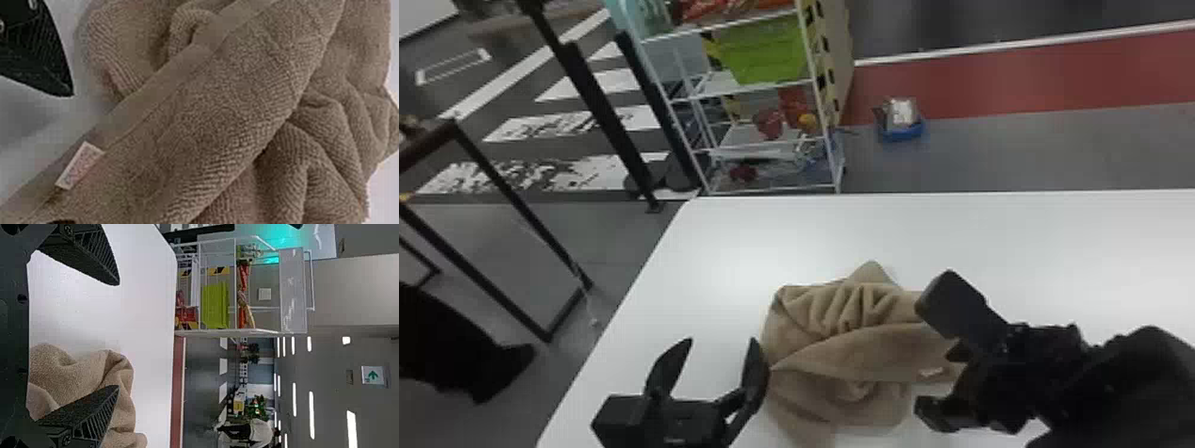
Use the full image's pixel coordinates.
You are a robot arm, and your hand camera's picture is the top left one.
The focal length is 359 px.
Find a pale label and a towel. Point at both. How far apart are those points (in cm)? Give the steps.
Pale label: pixel (79, 165), depth: about 19.4 cm
Towel: pixel (221, 150), depth: about 16.4 cm
Offset in the image plane: about 7.6 cm
Depth offset = 19.4 - 16.4 = 3.0 cm
Distance = sqrt(offset in the image plane^2 + depth offset^2) = sqrt(7.6^2 + 3.0^2) = 8.2 cm
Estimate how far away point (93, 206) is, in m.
0.206
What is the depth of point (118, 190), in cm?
20.5
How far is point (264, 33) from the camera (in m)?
0.182
